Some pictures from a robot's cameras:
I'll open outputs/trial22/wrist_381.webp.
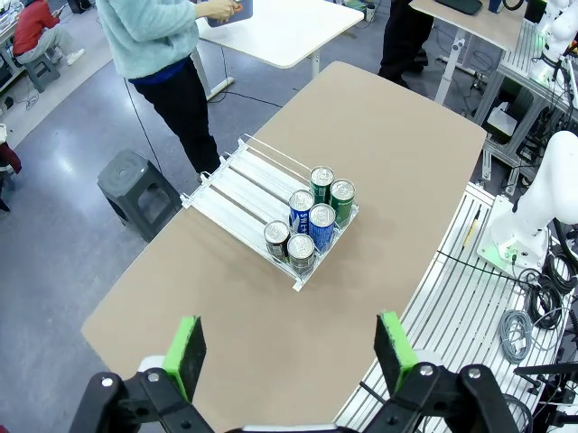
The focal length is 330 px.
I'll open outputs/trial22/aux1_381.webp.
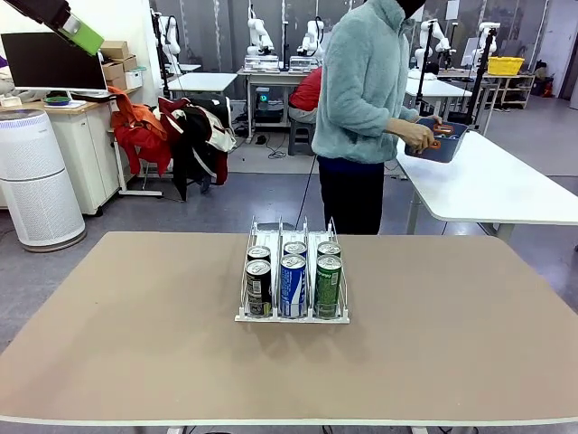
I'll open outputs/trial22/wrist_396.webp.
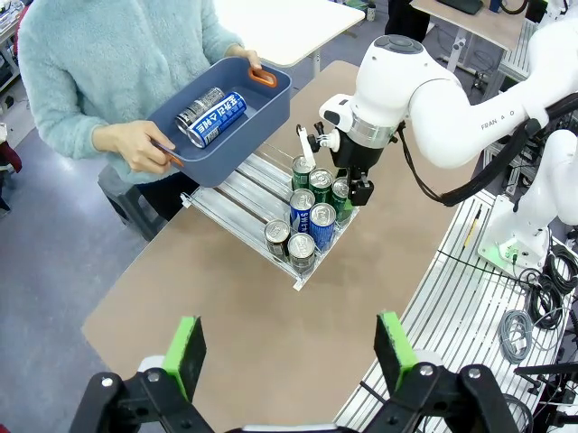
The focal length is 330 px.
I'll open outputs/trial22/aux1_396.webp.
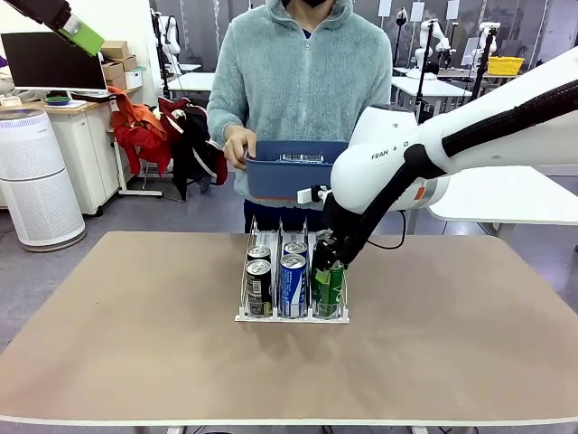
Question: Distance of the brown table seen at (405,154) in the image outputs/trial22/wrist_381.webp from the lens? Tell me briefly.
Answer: Depth: 0.86 metres.

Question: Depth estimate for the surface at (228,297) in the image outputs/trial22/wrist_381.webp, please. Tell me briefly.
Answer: Estimated at 0.70 metres.

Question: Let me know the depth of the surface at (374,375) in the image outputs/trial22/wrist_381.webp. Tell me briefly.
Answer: Close to 0.72 metres.

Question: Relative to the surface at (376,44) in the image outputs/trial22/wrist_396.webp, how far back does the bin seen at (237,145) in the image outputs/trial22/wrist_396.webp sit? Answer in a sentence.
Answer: That's about 0.19 metres.

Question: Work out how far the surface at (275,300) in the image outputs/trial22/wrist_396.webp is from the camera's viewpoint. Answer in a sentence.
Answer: The camera is 0.70 metres from the surface at (275,300) in the image outputs/trial22/wrist_396.webp.

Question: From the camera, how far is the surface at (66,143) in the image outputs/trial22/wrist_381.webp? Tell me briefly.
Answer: About 2.23 metres.

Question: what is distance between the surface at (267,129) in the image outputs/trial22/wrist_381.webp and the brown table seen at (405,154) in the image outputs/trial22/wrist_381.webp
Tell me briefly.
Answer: Best guess: 0.40 metres.

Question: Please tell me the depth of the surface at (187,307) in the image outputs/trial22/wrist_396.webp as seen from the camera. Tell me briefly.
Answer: Estimated at 0.69 metres.

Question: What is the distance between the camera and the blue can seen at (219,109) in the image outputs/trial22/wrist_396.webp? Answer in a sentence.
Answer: That's 0.62 metres.

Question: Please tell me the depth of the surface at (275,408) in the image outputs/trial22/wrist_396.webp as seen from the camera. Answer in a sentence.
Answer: I'd say 0.59 metres.

